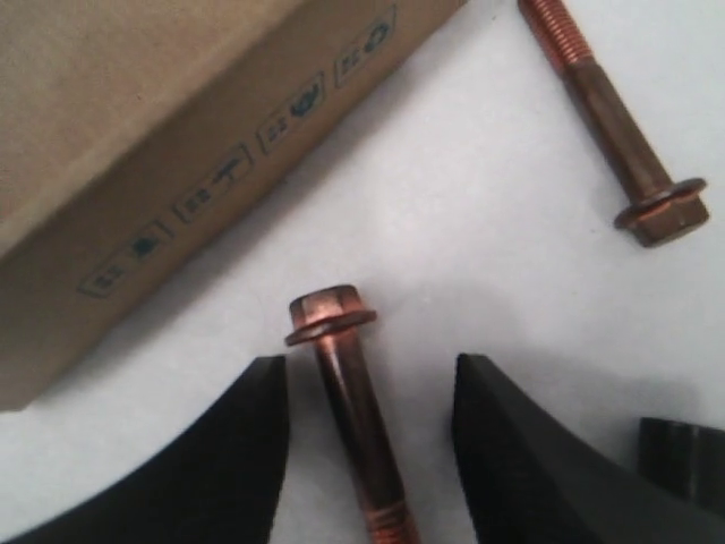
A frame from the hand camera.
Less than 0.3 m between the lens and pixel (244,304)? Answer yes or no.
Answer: Yes.
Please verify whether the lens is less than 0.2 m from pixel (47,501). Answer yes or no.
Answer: Yes.
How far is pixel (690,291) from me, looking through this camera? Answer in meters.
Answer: 0.130 m.
